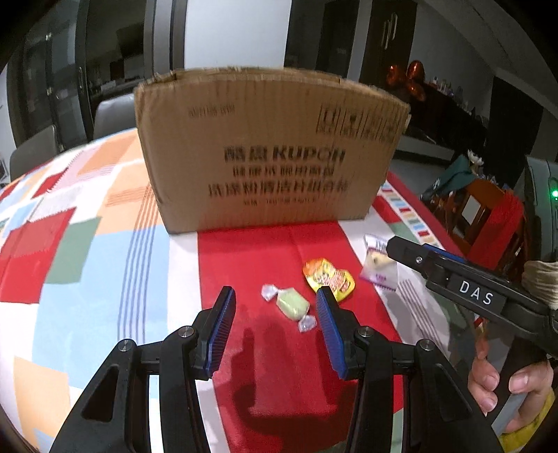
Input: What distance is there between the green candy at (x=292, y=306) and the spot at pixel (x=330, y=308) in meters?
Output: 0.066
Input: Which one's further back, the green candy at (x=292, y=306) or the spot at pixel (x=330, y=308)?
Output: green candy at (x=292, y=306)
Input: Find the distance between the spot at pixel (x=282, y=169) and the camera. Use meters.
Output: 0.175
